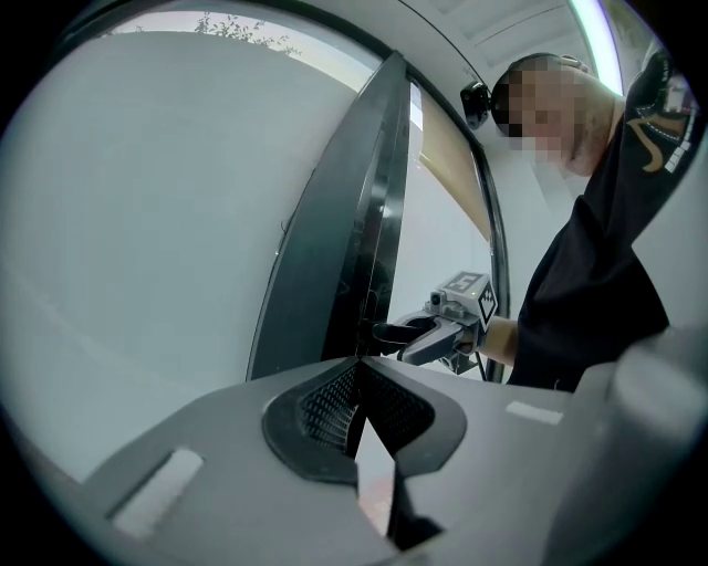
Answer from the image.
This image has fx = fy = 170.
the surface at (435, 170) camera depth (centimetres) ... 47
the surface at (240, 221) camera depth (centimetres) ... 21
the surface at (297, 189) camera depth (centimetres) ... 25
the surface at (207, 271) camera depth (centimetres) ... 18
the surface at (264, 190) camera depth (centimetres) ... 23
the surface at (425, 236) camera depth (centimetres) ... 40
